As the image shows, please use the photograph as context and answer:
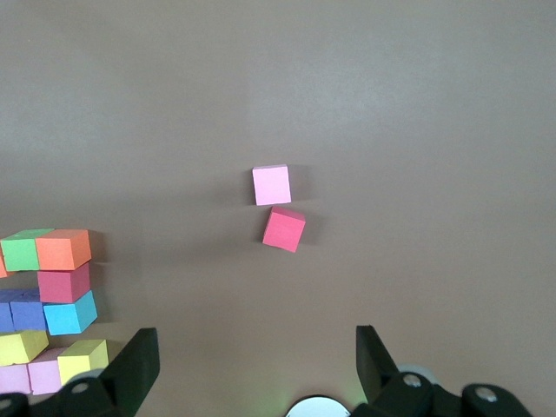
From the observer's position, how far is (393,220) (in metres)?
0.64

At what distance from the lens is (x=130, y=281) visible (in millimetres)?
667

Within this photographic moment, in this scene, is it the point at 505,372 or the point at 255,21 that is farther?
the point at 505,372

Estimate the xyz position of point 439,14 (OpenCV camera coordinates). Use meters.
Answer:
(0.268, -0.330, 0.561)

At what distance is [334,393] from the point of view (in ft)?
2.36

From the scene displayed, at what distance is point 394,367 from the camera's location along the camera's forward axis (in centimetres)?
11.4

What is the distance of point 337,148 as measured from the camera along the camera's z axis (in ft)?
2.00

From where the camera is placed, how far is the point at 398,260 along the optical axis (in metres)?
0.65

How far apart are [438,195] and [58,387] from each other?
2.678 ft

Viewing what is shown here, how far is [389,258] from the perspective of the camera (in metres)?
0.65

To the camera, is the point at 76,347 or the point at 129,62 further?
the point at 76,347

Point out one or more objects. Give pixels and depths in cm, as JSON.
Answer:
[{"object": "loose red block", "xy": [283, 228], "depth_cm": 58.4}]

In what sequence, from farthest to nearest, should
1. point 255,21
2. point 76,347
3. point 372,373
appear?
point 76,347 > point 255,21 > point 372,373

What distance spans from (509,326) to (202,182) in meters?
0.68

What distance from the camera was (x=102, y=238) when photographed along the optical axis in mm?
649

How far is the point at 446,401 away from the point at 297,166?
1.753 feet

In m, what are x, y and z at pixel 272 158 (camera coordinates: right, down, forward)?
(-0.014, -0.094, 0.614)

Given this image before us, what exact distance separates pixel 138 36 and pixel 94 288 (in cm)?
48.6
